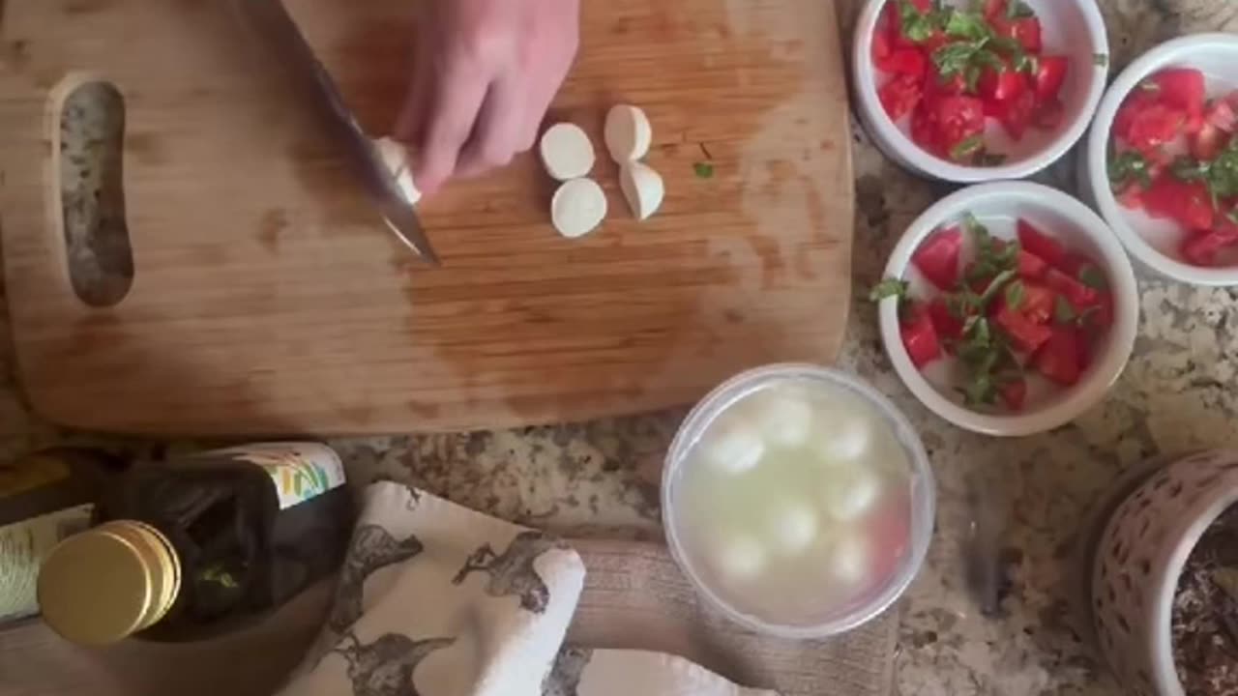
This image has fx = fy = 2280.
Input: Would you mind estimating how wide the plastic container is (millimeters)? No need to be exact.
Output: A gripper closing on the plastic container needs an opening of about 107 mm.
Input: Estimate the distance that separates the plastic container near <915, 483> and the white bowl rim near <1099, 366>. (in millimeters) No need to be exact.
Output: The estimated distance from the white bowl rim near <1099, 366> to the plastic container near <915, 483> is 90 mm.
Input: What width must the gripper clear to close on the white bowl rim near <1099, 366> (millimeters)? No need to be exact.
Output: To fit around the white bowl rim near <1099, 366>, the fingers should spread 103 mm.
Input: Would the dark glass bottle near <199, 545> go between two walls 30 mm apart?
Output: nope
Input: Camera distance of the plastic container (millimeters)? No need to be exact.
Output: The camera sees the plastic container at a depth of 885 mm.
